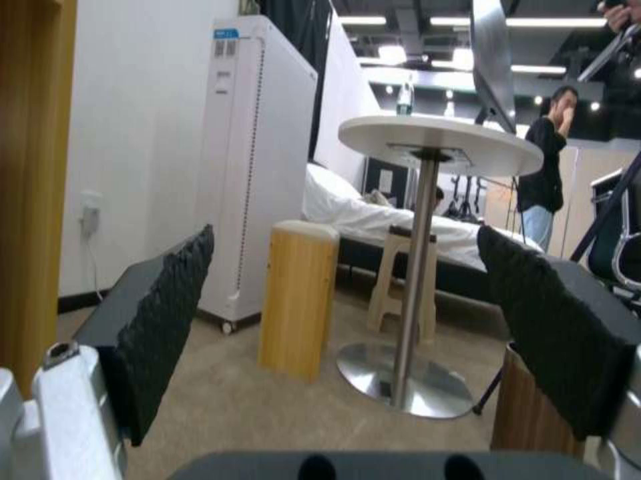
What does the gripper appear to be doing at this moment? The gripper appears to be open and empty near the floor, with no clear task under way.
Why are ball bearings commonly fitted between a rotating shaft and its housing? Ball bearings reduce friction and support the shaft so that it can turn smoothly.
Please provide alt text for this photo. A low view between two dark gripper jaws shows a room with a round pedestal table, a bed, a tall white unit and a person standing in the background.
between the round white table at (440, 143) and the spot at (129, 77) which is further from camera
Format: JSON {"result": "spot at (129, 77)"}
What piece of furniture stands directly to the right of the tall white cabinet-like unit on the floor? A wooden stool with a pale top stands next to the tall white unit.
